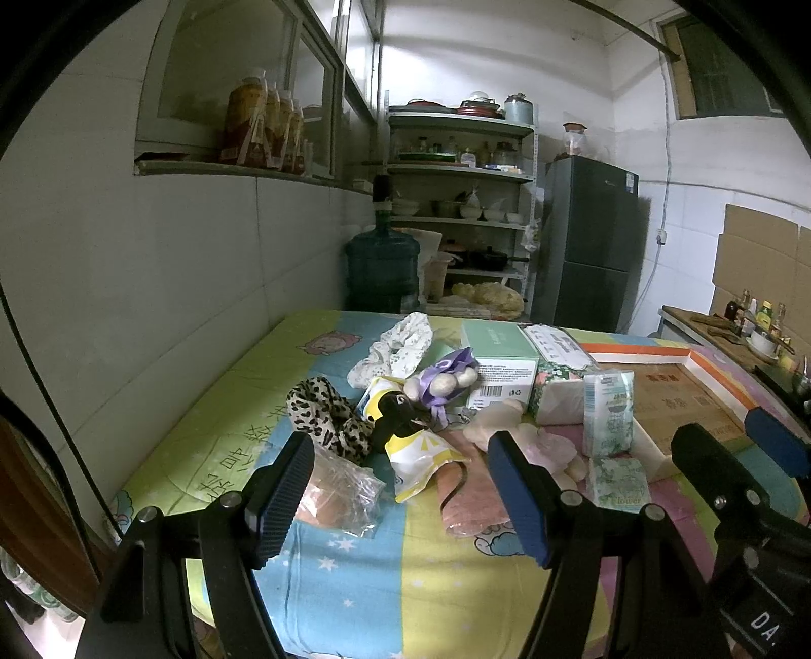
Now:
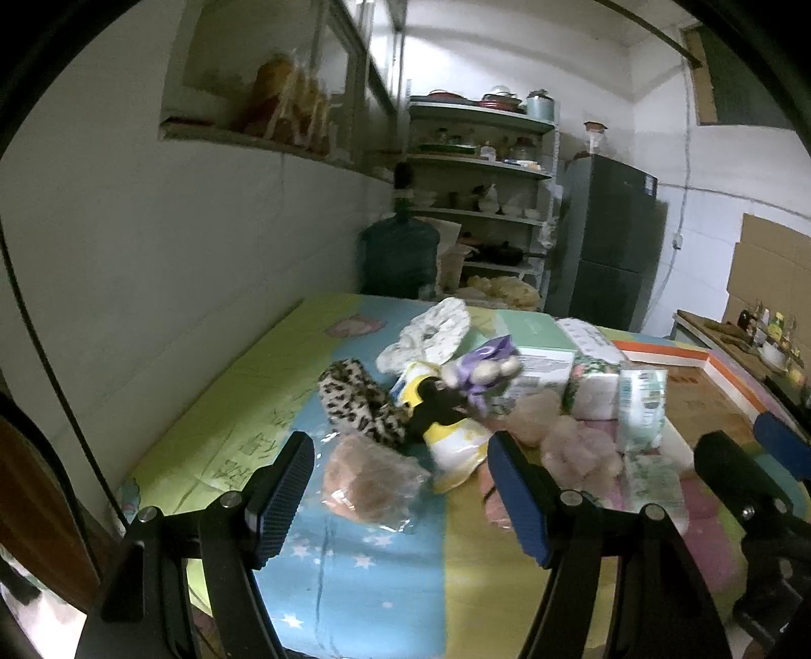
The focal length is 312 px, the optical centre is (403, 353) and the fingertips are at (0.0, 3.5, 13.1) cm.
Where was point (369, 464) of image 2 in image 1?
[329, 475]
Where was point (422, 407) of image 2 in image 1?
[383, 420]
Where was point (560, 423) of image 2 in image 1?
[519, 431]
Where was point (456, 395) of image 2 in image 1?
[418, 407]
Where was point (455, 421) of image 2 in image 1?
[412, 433]
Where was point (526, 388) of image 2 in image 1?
[490, 397]
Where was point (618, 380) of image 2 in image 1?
[582, 385]
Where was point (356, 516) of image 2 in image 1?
[318, 522]
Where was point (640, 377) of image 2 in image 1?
[604, 381]
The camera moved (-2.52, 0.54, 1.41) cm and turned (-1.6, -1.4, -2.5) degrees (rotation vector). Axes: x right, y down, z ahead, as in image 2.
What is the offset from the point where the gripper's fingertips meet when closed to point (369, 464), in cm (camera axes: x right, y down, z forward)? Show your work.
Same point in image 1: (329, 475)
Lens distortion: too large to triangulate
Depth by eye ≈ 15.8 cm
Right of the camera ≈ -1.8 cm
Down from the camera ≈ 5.9 cm
Offset = (right, down, depth) − fingertips = (-1.8, 5.9, 15.8) − (0.0, 3.5, 13.1) = (-1.8, 2.4, 2.7) cm
Between the fingers? no
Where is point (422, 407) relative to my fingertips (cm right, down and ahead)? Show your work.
Same point in image 1: (383, 420)
Lens distortion: small
With the camera's turn undone = (383, 420) rotated by (1.6, 1.4, 2.5) degrees = (388, 410)
Parallax in x = 388 − 422 = -34 px
Pixels from centre = 388 − 403 = -15 px
Depth = (focal length × move right − pixels from centre × move ahead) ÷ parallax = (312 × (-2.52) − (-15) × 1.41) ÷ (-34) = (-786.24 − (-21.15)) ÷ (-34) = -765.09 ÷ (-34) = 22.5 cm
Right of the camera = (x − centre x) × depth ÷ focal length = (422 − 403) × 22.5 ÷ 312 = 1.4 cm
Down from the camera = (y − centre y) × depth ÷ focal length = (407 − 353) × 22.5 ÷ 312 = 3.9 cm
Offset = (right, down, depth) − fingertips = (1.4, 3.9, 22.5) − (0.0, 3.5, 13.1) = (1.4, 0.4, 9.4) cm
Between the fingers? no
